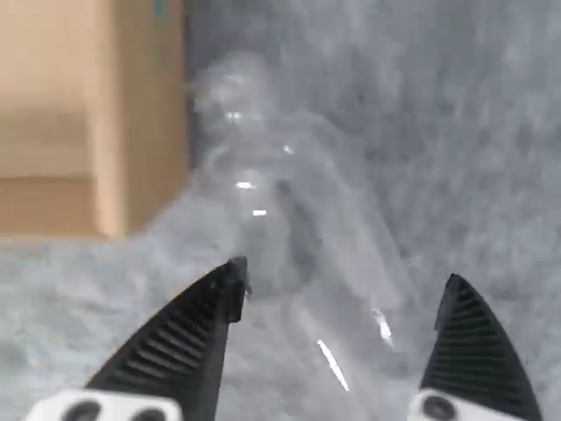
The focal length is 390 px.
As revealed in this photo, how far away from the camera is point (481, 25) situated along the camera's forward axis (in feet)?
0.37

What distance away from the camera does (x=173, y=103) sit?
0.11m

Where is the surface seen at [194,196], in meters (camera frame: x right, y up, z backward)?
(-0.031, 0.005, -0.130)

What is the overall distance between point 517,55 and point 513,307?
0.08 meters

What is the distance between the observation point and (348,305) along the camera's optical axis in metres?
0.14

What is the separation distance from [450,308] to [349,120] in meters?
0.06

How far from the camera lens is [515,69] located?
0.383ft

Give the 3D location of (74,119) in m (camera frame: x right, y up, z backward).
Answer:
(-0.068, 0.029, -0.126)

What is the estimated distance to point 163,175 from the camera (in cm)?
11.0

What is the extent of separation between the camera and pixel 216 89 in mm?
120

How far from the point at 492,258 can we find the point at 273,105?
8.9cm

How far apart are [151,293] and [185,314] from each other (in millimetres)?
41

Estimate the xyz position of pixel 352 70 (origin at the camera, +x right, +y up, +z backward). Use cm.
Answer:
(1.9, 4.1, -11.7)

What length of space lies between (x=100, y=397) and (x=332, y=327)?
86 millimetres

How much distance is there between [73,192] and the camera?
0.12 metres

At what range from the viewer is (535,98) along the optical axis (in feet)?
0.39

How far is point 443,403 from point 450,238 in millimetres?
70

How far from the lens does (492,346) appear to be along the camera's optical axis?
0.09m
